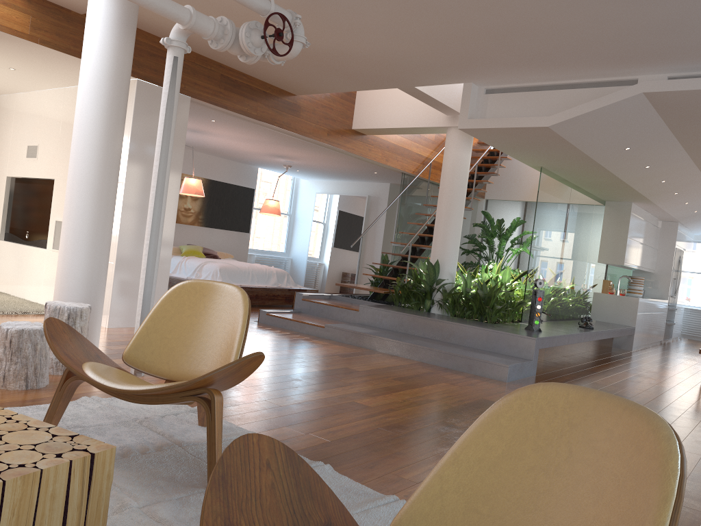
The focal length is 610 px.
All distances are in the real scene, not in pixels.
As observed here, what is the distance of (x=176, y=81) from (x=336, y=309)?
3890 mm

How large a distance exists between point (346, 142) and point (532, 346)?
3682 mm

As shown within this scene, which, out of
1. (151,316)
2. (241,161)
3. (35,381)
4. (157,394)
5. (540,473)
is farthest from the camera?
(241,161)

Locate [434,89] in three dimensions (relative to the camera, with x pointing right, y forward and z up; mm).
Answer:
(896, 6486, 1854)

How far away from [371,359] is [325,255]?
6.70m

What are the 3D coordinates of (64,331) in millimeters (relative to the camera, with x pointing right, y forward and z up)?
(-1196, 2533, -287)

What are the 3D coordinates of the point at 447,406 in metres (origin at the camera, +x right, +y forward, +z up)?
(0.66, 4.14, -0.98)

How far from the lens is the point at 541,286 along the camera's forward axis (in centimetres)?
648

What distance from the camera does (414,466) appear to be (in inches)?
112

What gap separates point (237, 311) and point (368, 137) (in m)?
5.88

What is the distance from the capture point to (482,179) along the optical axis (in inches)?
392

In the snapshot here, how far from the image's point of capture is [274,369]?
15.2ft

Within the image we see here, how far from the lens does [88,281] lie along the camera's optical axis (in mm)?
4163

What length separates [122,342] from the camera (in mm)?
4950

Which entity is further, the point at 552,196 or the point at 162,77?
the point at 552,196

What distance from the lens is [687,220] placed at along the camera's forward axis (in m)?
11.1

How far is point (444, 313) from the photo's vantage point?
7060 millimetres

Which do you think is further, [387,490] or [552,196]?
[552,196]

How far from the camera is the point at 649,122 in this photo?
18.3 ft

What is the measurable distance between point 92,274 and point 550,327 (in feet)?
17.1

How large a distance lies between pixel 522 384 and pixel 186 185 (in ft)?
17.1

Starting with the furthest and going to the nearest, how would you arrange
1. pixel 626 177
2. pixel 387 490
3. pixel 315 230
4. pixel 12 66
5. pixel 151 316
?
pixel 315 230 > pixel 626 177 > pixel 12 66 > pixel 151 316 > pixel 387 490

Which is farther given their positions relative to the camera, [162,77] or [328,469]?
[162,77]
